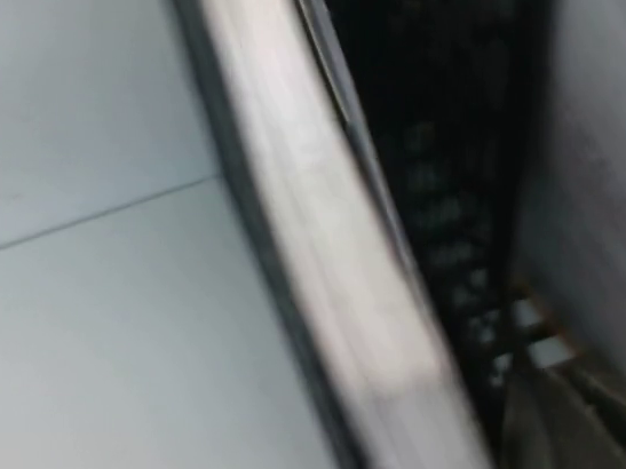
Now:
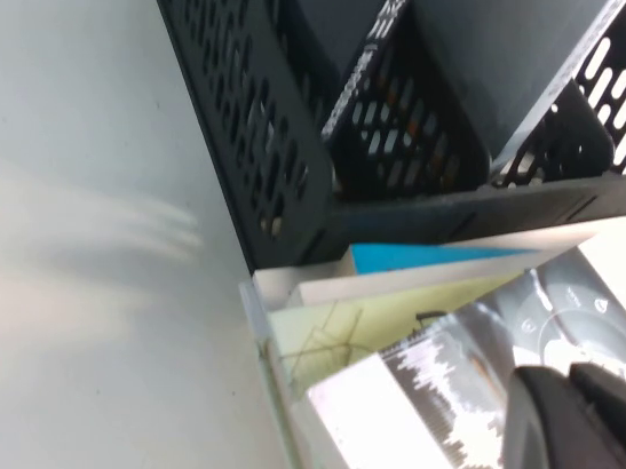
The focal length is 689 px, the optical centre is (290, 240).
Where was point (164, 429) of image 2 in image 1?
out of view
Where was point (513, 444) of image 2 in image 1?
on the gripper
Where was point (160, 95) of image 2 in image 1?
[264, 327]
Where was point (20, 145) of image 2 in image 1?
[133, 441]
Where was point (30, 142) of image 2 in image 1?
[142, 433]
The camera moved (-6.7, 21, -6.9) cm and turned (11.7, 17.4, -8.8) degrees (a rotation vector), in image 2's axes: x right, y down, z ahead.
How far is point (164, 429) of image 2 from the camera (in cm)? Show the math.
Same point in image 1: out of view, so can't triangulate
Estimated depth ≈ 31.8 cm
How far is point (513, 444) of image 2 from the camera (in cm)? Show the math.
Same point in image 1: it moves with the camera, so can't triangulate
Estimated depth ≈ 11.0 cm
